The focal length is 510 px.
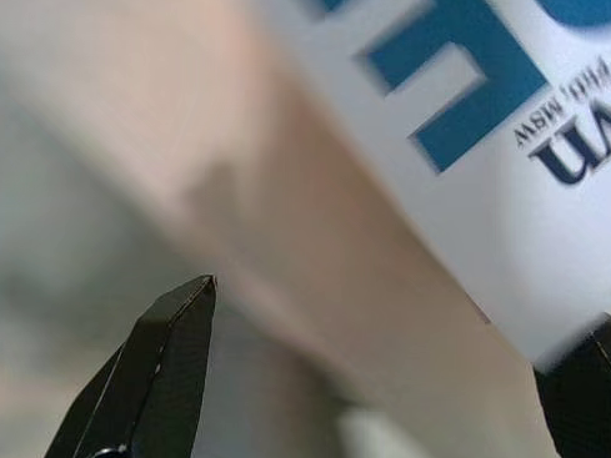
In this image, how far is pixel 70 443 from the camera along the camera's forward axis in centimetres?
6.8

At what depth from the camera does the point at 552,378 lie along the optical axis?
0.087m

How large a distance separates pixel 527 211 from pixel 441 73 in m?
0.023

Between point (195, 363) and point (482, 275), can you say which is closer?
point (482, 275)

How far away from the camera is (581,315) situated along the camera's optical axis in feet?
0.242

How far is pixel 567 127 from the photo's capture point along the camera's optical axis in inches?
2.63

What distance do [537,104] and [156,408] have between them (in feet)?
0.228

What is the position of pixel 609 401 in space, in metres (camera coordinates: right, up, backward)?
(0.046, -0.026, -0.074)

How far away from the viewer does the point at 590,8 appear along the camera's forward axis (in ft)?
0.209

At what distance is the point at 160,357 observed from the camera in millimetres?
79

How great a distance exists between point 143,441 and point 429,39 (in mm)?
67

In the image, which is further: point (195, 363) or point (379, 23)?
point (195, 363)

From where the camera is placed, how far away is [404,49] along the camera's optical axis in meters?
0.066

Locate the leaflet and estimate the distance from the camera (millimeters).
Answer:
(525,95), 65 millimeters

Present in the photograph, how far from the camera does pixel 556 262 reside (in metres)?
0.071

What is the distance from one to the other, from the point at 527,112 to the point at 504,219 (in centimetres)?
1.5

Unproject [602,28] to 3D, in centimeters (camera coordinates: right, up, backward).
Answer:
(3.9, 2.7, -6.4)
